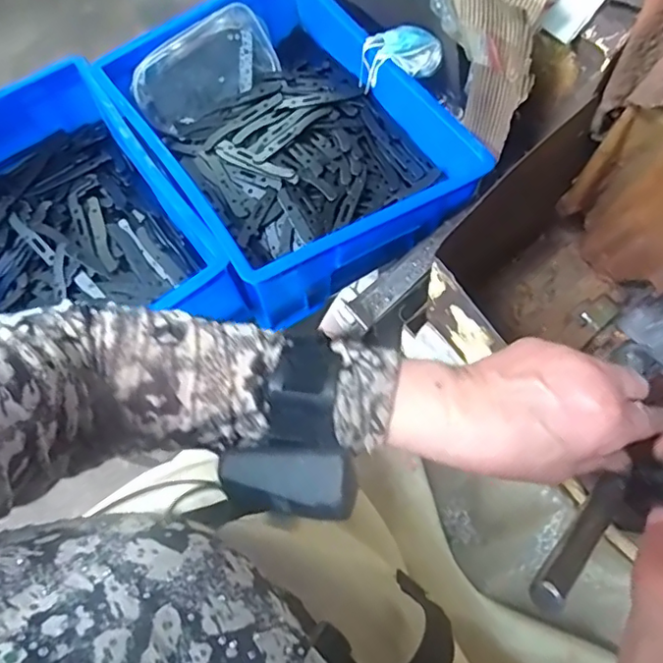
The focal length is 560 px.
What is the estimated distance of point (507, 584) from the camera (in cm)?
53.2

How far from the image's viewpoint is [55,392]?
26.3 cm

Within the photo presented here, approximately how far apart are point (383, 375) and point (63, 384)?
0.514 feet

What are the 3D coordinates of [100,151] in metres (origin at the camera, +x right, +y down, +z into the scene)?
(-0.318, -0.248, 0.764)

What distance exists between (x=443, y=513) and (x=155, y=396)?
1.239 ft

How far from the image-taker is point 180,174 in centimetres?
62.1

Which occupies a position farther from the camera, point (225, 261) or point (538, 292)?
point (538, 292)

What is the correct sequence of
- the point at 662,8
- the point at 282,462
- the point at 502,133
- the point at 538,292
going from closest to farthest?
the point at 282,462 → the point at 662,8 → the point at 502,133 → the point at 538,292

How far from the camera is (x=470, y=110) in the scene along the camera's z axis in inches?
23.69

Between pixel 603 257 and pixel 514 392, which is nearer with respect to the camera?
pixel 514 392

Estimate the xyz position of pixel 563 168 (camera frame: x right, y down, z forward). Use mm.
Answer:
(235, -166, 561)

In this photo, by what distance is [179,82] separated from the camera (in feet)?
2.432

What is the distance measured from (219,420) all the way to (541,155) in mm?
372

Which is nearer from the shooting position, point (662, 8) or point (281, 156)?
point (662, 8)

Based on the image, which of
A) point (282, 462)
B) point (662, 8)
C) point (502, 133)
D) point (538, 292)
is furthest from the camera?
point (538, 292)

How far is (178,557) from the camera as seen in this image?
21.8 centimetres

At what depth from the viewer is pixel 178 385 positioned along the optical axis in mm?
296

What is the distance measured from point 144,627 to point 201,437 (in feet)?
0.429

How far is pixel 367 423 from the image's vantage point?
0.296m

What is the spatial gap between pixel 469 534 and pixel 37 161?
706mm

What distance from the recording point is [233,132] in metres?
0.720

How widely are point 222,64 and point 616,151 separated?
1.661 ft

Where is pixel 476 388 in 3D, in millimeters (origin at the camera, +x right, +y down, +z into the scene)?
(76, 29, 298)
